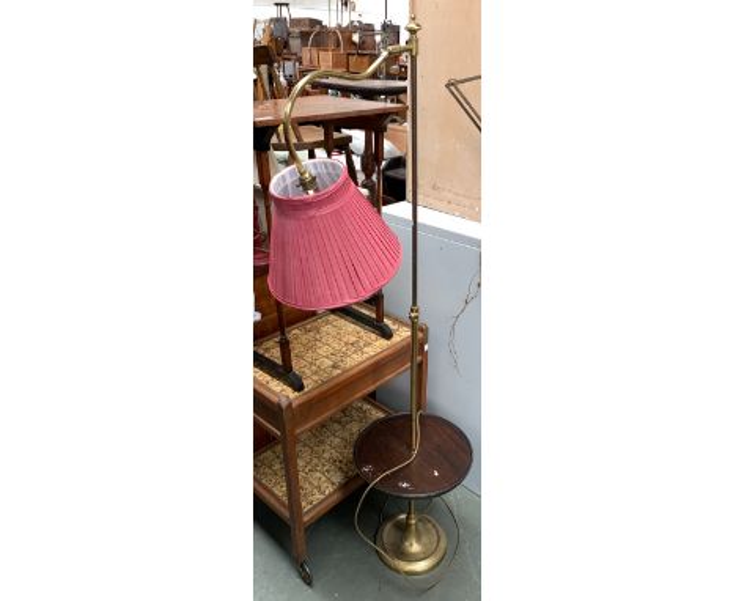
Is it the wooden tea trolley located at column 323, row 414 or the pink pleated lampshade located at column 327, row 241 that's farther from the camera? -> The wooden tea trolley, by depth.
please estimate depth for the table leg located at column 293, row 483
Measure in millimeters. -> Its depth is about 2353 mm.
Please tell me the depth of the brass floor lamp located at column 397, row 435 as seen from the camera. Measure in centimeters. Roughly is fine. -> Depth: 247 cm.
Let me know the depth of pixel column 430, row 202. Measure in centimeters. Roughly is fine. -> I'd say 271 cm.
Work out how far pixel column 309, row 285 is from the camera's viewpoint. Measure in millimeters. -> Looks like 1742 mm.
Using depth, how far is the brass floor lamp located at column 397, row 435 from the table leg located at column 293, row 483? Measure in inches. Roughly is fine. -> Somewhere around 13 in.
